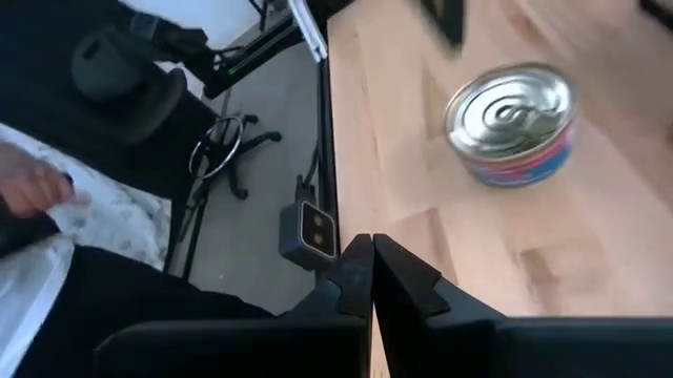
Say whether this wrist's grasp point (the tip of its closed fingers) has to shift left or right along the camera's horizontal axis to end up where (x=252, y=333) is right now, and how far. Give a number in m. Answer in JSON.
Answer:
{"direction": "left", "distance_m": 0.020}

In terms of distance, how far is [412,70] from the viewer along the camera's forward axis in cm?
38.2

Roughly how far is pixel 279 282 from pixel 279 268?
6.9 cm

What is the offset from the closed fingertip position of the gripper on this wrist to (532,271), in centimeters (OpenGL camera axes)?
(10.9, -3.3, -10.7)

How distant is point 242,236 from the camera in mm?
1754

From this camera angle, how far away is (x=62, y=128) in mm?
1651

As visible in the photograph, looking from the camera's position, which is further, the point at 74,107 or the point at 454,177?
the point at 74,107

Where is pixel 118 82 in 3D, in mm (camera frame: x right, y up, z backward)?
(-1115, 534, -1683)

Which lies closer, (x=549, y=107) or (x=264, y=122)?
(x=549, y=107)

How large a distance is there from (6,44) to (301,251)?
2.053m

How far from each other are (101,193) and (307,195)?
1.868m

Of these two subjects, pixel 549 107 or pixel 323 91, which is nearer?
pixel 549 107

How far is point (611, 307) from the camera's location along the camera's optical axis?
0.612 feet

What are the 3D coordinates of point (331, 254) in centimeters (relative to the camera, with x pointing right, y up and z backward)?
(-1.0, -5.5, -29.2)

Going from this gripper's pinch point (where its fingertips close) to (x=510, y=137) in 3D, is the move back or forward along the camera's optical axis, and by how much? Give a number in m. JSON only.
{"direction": "forward", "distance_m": 0.114}

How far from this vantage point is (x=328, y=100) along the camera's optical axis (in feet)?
1.464

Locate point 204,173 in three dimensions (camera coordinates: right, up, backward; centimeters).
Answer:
(-86.5, 10.3, -212.8)

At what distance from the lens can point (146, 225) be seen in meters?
1.887

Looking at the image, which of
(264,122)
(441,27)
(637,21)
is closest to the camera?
(441,27)

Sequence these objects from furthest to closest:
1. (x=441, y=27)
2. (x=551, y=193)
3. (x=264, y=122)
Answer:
(x=264, y=122)
(x=551, y=193)
(x=441, y=27)

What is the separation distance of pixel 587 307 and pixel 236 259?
5.446ft

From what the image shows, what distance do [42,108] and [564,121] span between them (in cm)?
210.5

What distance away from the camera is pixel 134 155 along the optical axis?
74.91 inches

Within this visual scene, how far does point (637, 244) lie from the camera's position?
7.64 inches

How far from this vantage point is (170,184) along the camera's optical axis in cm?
206.4

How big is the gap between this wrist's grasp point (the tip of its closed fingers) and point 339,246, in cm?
20.6

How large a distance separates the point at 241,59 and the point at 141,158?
1.606 metres
